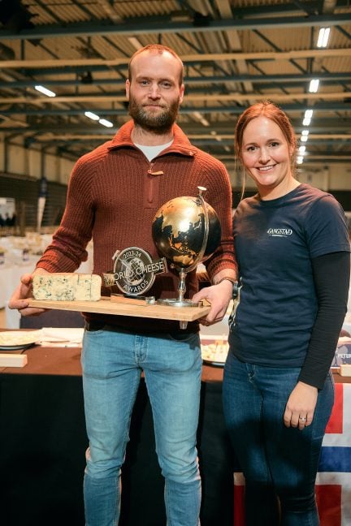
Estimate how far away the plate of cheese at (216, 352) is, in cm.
240.2
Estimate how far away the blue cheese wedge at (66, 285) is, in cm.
168.0
